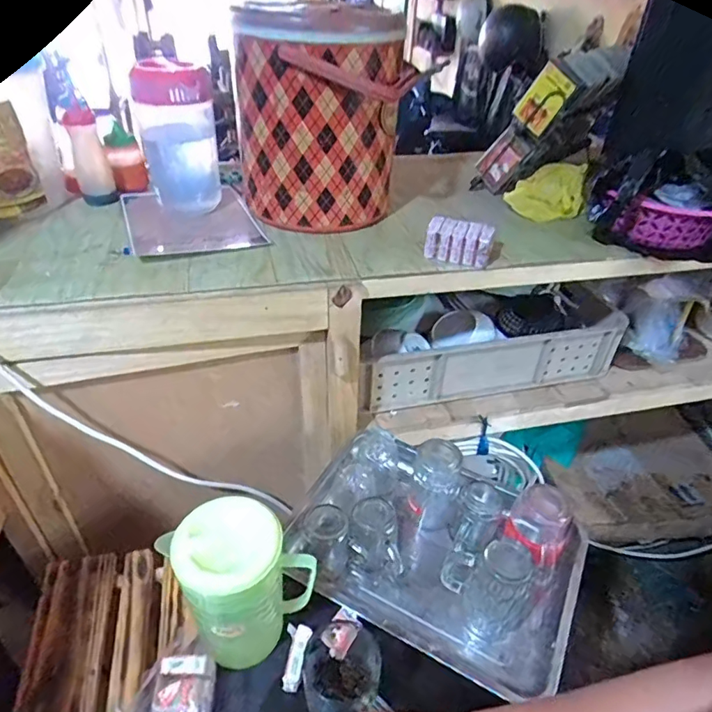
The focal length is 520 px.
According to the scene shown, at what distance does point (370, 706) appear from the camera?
0.511 metres

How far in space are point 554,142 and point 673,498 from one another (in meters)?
1.081

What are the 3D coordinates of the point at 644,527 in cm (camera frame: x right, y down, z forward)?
(79.9, 47.4, 143.1)

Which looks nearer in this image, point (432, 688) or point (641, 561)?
point (432, 688)

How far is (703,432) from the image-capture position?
1605 millimetres

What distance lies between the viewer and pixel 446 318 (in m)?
1.104

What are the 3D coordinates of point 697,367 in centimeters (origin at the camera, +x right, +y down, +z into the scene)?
(76.5, 2.6, 115.6)

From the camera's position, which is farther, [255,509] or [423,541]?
[423,541]

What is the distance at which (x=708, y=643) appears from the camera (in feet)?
4.629

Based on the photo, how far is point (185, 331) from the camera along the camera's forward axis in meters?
0.757

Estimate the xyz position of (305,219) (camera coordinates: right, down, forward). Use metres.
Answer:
(-0.086, -0.232, 0.877)

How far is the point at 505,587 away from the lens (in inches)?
23.26

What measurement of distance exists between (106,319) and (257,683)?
0.501m

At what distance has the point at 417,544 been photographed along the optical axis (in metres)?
0.773

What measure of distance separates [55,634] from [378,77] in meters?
0.935

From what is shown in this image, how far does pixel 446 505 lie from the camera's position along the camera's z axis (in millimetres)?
771

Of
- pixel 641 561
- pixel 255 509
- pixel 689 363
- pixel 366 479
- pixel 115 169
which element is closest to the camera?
pixel 255 509

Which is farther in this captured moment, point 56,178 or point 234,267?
point 56,178

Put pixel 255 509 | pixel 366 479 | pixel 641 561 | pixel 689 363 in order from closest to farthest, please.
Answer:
pixel 255 509 → pixel 366 479 → pixel 689 363 → pixel 641 561

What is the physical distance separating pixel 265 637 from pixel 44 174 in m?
0.905

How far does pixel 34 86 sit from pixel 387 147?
62.5cm

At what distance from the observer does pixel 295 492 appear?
100.3cm

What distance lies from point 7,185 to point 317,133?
0.524 meters
